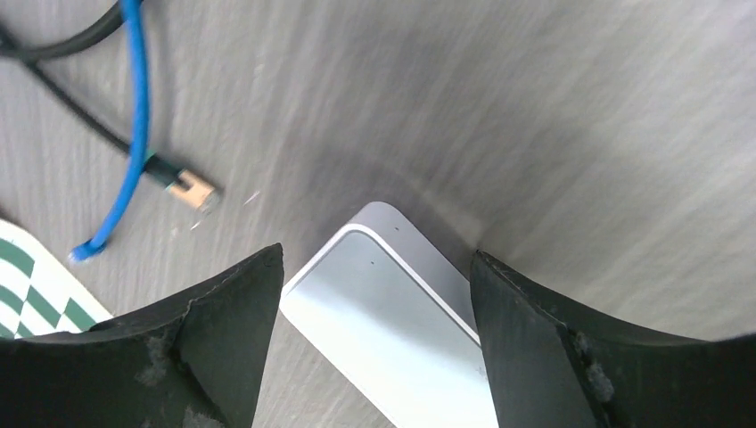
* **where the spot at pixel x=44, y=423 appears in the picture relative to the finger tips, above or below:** below
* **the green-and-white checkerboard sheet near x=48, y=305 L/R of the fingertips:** left
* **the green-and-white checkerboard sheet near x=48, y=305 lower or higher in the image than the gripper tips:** lower
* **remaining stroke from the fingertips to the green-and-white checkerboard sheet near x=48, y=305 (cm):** 6
